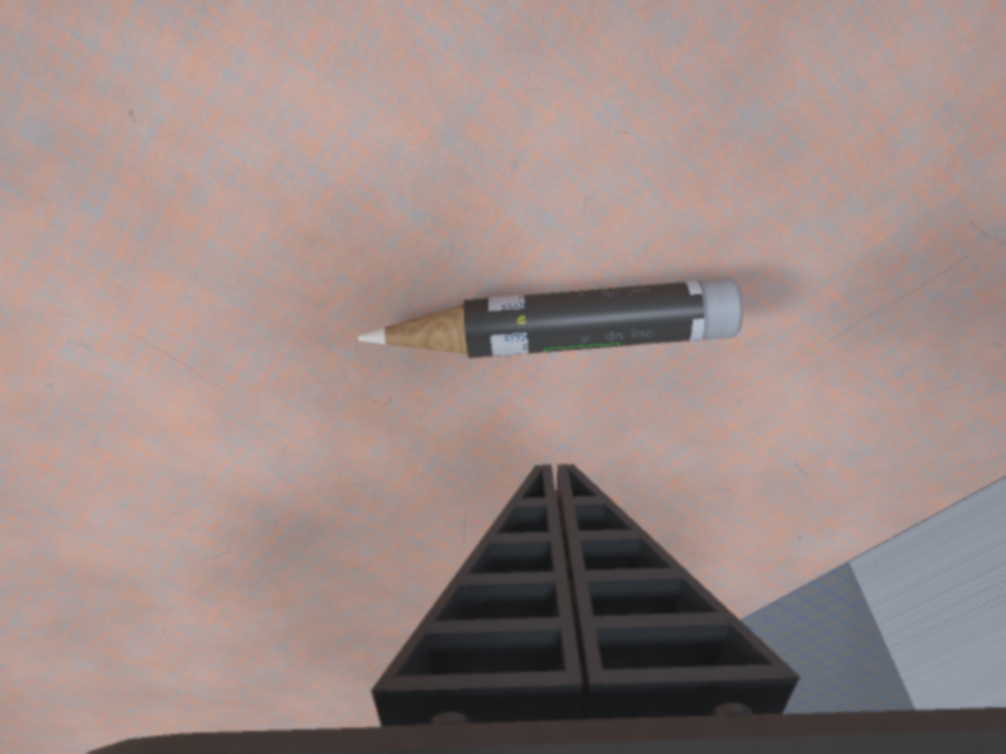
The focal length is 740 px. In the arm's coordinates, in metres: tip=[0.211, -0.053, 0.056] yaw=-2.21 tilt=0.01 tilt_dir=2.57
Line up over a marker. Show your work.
Marker: at (576, 319)
Where the gripper would land: (536, 323)
Gap right in the image: about 0.009 m
Gap up in the image: about 0.001 m
Image right, in the arm's axes = (cos(yaw), sin(yaw)) = (cos(-2.21), sin(-2.21)) = (-0.597, -0.803)
Image up, in the arm's axes = (-sin(yaw), cos(yaw)) = (0.803, -0.597)
Move = gap right * image right + gap up * image up = 0.009 * (-0.597, -0.803) + 0.001 * (0.803, -0.597) = (-0.005, -0.008) m
New position = tip + move = (0.211, -0.053) + (-0.005, -0.008) = (0.206, -0.061) m
Distance to move = sqrt((-0.005)^2 + (-0.008)^2) = 0.009 m
Lined up before moving (within 0.02 m)? 0.009 < 0.02, so yes
